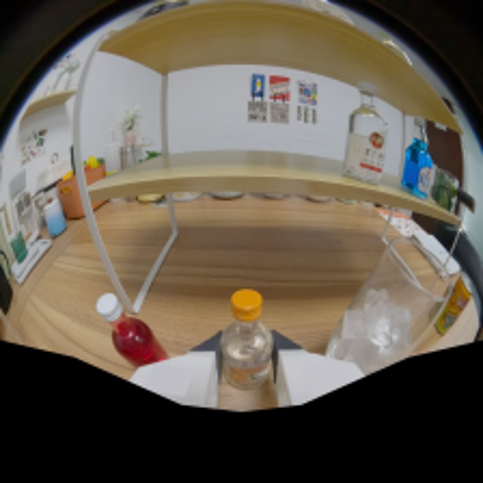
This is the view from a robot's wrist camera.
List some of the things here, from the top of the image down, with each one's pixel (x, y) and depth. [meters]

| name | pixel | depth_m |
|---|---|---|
| white flower | [130, 119] | 0.911 |
| clear glass liquor bottle | [365, 149] | 0.110 |
| wooden shelf | [201, 171] | 0.124 |
| ice cube | [374, 296] | 0.086 |
| ice cube | [376, 318] | 0.081 |
| ice cube | [354, 324] | 0.099 |
| ice cube | [380, 330] | 0.076 |
| red liquid bottle | [132, 337] | 0.105 |
| ice cube | [337, 348] | 0.112 |
| ice cube | [361, 352] | 0.088 |

